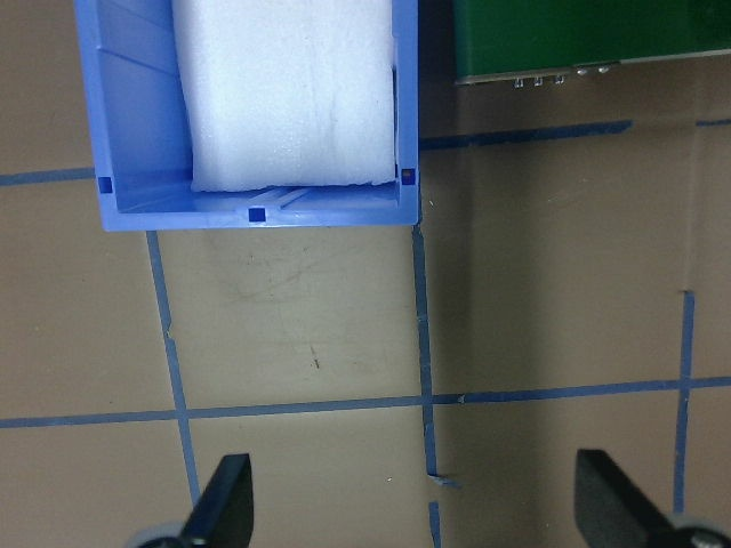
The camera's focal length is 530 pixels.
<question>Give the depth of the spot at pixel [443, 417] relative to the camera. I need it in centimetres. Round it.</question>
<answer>It's 51 cm away.</answer>
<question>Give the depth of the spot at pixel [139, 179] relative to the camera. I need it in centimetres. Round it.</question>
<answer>It's 36 cm away.</answer>
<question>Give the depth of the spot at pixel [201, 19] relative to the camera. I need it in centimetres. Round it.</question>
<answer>It's 41 cm away.</answer>
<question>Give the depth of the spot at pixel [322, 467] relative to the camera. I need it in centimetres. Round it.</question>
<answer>It's 53 cm away.</answer>
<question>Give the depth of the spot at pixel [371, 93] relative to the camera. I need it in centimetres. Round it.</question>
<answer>It's 41 cm away.</answer>
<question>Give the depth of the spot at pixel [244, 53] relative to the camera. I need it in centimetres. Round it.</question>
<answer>It's 41 cm away.</answer>
